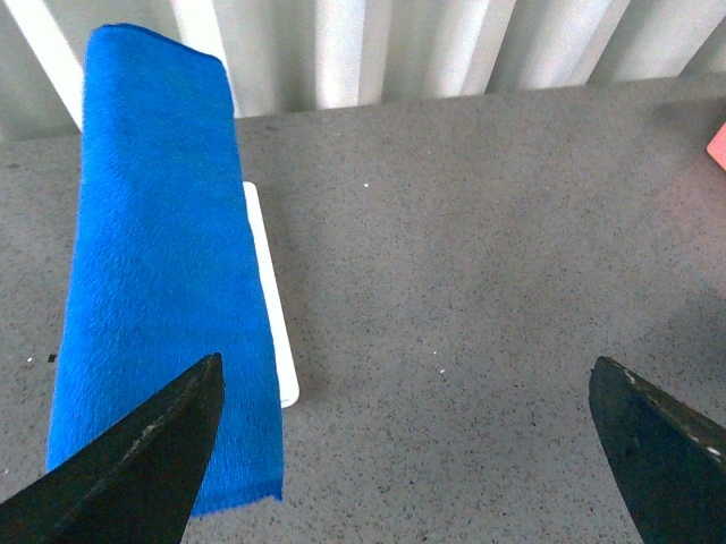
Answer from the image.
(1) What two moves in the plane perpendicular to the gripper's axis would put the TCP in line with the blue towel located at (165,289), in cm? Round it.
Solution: 12 centimetres to the left, 6 centimetres down
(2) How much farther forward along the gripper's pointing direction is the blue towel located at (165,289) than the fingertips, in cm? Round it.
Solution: 13 centimetres
